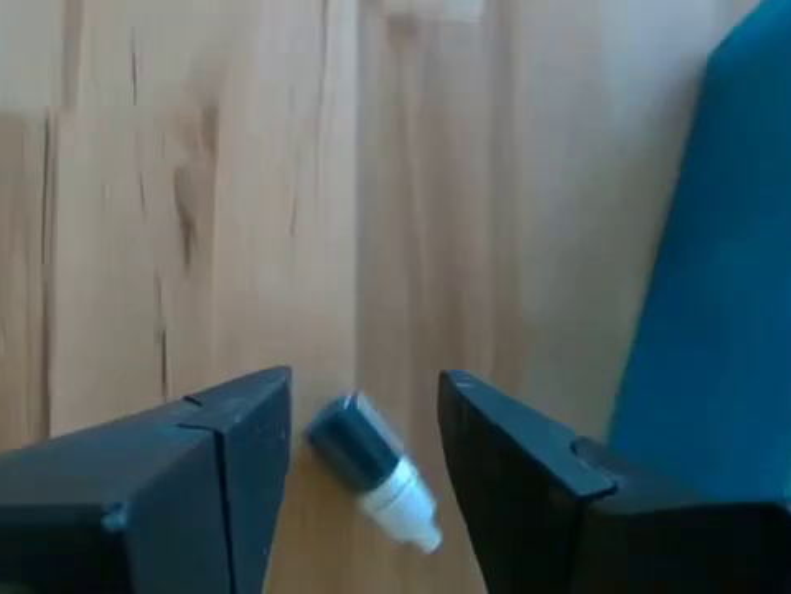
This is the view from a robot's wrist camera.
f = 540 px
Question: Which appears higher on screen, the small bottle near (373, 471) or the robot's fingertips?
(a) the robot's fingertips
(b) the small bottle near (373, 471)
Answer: (a)

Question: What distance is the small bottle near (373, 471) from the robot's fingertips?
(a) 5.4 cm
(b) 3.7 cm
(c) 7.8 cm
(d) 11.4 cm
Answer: (a)

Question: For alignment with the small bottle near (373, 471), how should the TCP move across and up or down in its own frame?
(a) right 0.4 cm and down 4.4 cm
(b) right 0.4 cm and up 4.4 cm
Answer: (a)

